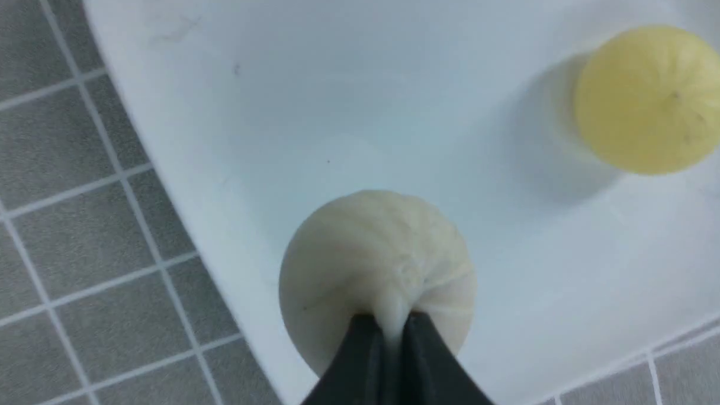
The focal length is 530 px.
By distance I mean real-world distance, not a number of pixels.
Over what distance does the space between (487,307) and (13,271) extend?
20.5 centimetres

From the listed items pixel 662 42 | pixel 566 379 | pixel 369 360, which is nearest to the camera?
pixel 369 360

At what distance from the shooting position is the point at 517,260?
24.3cm

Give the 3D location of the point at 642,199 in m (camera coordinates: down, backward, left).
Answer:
(-0.001, -0.245, -0.130)

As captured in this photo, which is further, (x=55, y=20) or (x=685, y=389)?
(x=685, y=389)

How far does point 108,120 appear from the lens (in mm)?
223

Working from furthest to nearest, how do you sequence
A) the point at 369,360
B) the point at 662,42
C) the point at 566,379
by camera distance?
1. the point at 566,379
2. the point at 662,42
3. the point at 369,360

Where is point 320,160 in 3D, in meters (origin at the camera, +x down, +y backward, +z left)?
(-0.018, -0.227, 0.017)

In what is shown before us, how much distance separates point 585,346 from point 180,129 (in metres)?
0.20

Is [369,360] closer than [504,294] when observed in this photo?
Yes

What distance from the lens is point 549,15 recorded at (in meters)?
0.23

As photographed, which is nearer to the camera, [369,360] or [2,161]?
[369,360]

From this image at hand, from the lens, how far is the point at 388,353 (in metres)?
0.10

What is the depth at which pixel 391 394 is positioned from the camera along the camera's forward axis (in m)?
0.10

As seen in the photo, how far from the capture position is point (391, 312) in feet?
0.34

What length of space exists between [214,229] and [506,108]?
5.34 inches

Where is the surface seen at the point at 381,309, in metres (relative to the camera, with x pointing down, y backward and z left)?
(0.021, -0.104, -0.004)

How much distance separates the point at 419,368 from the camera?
0.09 meters

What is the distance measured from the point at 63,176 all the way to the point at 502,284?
194 millimetres

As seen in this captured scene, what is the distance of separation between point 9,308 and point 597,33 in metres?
0.28

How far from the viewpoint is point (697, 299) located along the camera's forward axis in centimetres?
25.9

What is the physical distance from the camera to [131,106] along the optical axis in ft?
0.73

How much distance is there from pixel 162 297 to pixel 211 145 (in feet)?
0.23
